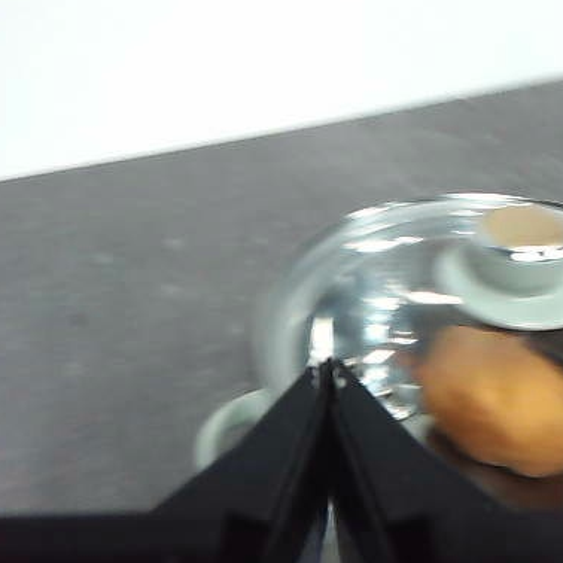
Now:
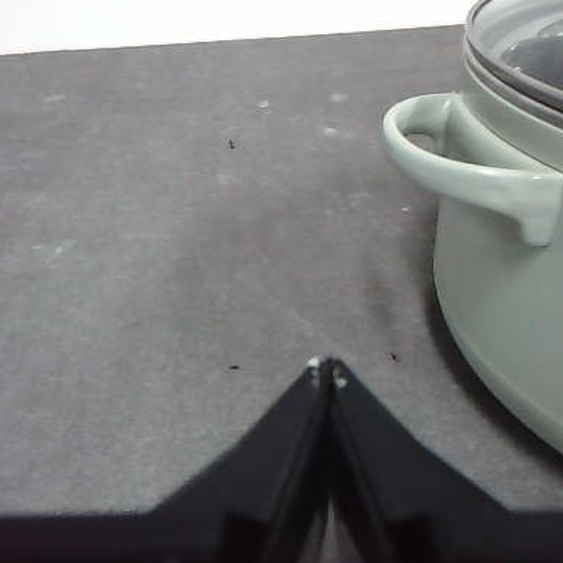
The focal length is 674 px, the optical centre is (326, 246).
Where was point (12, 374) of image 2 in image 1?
out of view
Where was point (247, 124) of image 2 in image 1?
[88, 291]
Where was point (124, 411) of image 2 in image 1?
out of view
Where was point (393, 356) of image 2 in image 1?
hidden
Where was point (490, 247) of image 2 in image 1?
hidden
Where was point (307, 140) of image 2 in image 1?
[147, 307]
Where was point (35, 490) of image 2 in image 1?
out of view
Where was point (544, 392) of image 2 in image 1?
out of view
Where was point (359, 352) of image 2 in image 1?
hidden
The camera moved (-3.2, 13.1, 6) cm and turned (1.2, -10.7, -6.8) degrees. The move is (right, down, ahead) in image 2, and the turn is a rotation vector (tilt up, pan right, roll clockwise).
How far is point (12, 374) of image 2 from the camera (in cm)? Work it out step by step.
In image 1: out of view, so can't triangulate
Depth by eye ≈ 31.2 cm
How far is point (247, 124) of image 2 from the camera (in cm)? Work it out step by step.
In image 1: (88, 291)
Lens distortion: small
Without the rotation = (88, 291) rotated by (-1.2, 10.7, 6.8) degrees = (218, 283)
Disparity in y = 283 - 124 = 159 px
Pixels from centre = 283 - 246 = 37 px
Depth = (focal length · move down - pixels from centre · move ahead) / disparity = (674 · 13.1 - 37 · 6) / 159 = (8829.4 - 222) / 159 = 8607.4 / 159 = 54.1 cm
